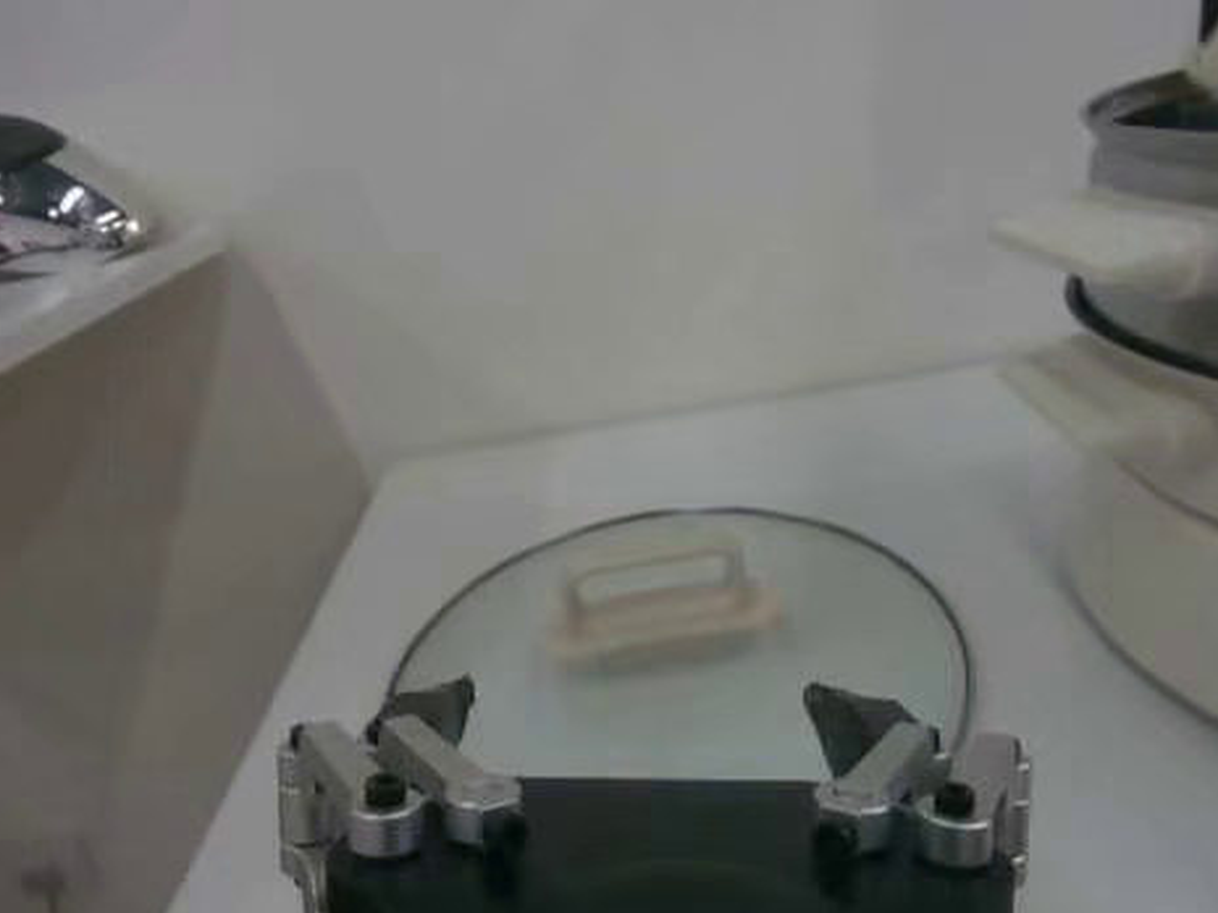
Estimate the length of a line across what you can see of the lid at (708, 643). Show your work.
True span ≈ 27.7 cm
Edges: (419, 639), (965, 648)
Apparent span = √((965 − 419)² + (648 − 639)²) = 546 px
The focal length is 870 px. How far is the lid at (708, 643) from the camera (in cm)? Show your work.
Distance = focal length × true span / apparent span = 870 × 27.7 / 546 = 44.1 cm
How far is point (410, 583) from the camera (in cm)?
52.5
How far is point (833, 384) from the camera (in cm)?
67.9
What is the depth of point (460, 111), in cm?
58.8
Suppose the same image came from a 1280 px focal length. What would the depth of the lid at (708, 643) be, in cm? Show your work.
Distance = focal length × true span / apparent span = 1280 × 27.7 / 546 = 64.9 cm
